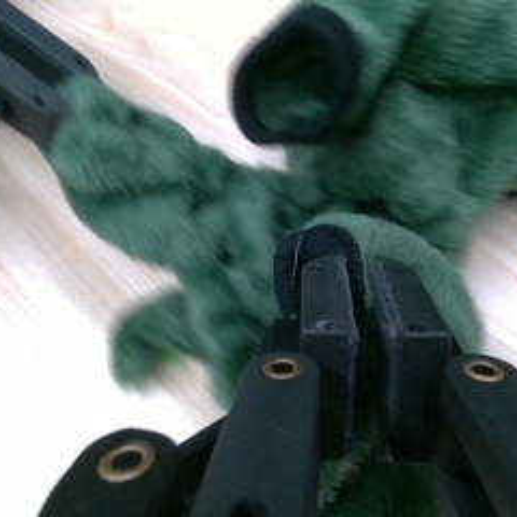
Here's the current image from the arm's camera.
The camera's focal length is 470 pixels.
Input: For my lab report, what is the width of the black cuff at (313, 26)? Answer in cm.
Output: 3cm
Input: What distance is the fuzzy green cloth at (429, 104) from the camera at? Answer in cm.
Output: 13cm
